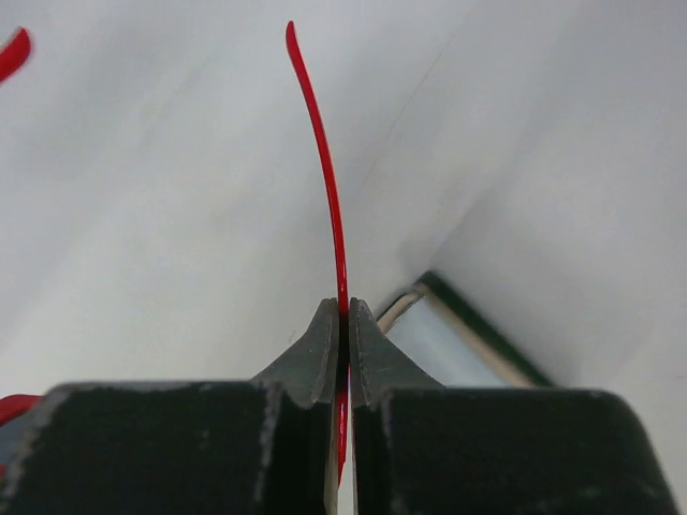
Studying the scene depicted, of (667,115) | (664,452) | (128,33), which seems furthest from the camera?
(128,33)

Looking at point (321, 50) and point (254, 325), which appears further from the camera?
point (321, 50)

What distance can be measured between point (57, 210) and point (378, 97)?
30.2cm

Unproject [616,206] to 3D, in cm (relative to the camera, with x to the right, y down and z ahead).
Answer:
(22.1, -4.4, 34.2)

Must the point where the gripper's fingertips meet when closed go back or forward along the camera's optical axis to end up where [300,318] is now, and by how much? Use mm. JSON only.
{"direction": "forward", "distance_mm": 195}

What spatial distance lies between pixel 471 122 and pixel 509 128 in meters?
0.03

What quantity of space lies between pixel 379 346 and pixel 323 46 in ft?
1.15

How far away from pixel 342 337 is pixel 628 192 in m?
0.34

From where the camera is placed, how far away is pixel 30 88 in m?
0.39

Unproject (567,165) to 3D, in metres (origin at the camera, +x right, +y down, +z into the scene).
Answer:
(0.183, -0.079, 0.349)

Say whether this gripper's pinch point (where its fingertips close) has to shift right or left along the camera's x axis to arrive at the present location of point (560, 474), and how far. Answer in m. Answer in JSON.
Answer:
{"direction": "right", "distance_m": 0.017}

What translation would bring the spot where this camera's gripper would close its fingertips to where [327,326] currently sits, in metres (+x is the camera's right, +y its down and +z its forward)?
(-0.004, 0.001, -0.036)

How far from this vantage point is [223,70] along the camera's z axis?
1.240ft

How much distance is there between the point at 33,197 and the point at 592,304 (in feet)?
1.60

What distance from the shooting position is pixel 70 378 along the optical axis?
1.147 ft

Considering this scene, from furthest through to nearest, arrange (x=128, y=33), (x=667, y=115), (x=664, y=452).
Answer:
(x=128, y=33)
(x=667, y=115)
(x=664, y=452)

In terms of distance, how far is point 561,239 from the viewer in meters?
0.34

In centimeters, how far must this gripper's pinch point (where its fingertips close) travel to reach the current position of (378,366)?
6.4

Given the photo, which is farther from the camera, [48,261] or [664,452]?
[48,261]

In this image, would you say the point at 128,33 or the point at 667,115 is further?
the point at 128,33

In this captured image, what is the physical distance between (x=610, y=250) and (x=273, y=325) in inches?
11.06

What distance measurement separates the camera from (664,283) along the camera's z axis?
0.33 meters

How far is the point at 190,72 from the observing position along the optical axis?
0.38m

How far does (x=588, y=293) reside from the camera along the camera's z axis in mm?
334

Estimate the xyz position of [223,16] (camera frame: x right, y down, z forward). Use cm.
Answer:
(-11.5, -22.6, 38.5)

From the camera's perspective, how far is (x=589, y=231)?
13.40 inches

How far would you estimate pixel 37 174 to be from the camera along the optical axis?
375 mm
